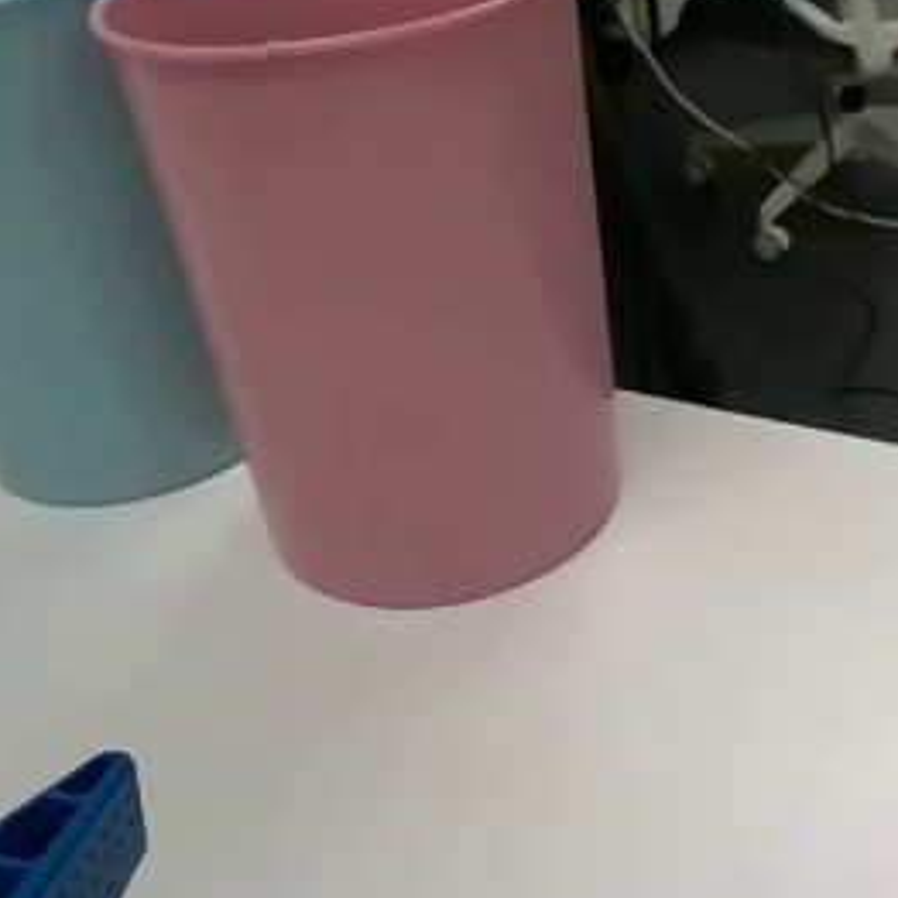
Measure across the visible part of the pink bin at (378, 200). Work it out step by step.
True size ≈ 14.2 cm
Opposite edges: (191, 279), (598, 243)
Size in the image = √((598 - 191)² + (279 - 243)²) = 409 px
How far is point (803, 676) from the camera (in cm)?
46.4
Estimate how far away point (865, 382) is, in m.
2.173
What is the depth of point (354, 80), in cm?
39.6
